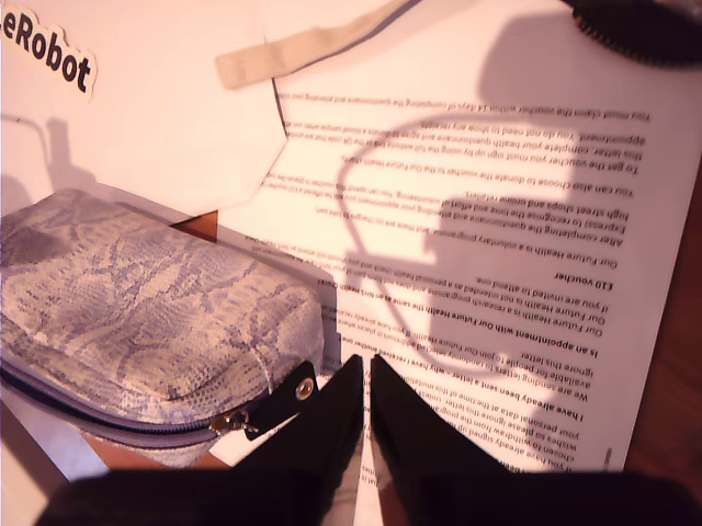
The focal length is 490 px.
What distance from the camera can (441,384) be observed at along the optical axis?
0.214m

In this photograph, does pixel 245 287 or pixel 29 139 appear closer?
pixel 245 287

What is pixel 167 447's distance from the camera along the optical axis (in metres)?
0.186

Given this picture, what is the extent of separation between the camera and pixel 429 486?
68 mm

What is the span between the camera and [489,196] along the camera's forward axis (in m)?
0.194

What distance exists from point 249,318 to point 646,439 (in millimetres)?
156

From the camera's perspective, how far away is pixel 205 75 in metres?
0.256

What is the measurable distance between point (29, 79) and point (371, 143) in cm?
26.3

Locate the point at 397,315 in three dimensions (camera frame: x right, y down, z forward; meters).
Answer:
(0.018, 0.022, 0.221)

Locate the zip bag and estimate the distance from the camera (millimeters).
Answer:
[142,307], 211 millimeters

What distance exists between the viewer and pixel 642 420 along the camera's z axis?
17.8 centimetres

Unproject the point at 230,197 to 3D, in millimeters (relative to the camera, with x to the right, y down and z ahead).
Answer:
(-66, -35, 258)

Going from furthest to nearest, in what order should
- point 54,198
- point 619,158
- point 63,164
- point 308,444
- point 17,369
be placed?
point 63,164, point 54,198, point 17,369, point 619,158, point 308,444

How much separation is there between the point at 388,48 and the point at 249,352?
0.137 m

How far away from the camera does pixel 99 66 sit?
11.62 inches

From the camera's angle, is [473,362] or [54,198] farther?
[54,198]

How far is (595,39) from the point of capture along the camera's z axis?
6.68 inches

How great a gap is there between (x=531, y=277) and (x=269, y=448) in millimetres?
137
